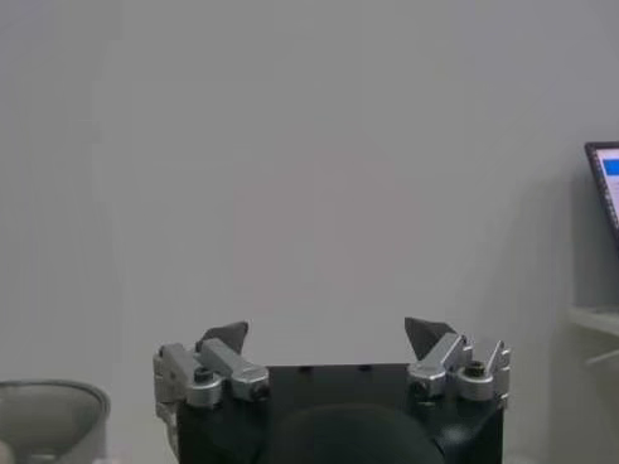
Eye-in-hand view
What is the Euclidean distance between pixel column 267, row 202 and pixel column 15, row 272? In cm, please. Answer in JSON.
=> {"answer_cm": 36.9}
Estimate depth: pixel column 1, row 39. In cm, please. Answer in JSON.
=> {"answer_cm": 57.8}
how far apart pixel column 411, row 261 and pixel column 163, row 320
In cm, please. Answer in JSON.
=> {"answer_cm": 37.0}
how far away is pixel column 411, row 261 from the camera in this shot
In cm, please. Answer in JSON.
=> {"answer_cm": 61.3}
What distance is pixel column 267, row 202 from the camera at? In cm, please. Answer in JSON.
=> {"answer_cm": 59.5}
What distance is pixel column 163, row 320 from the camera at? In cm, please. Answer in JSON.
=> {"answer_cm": 59.3}
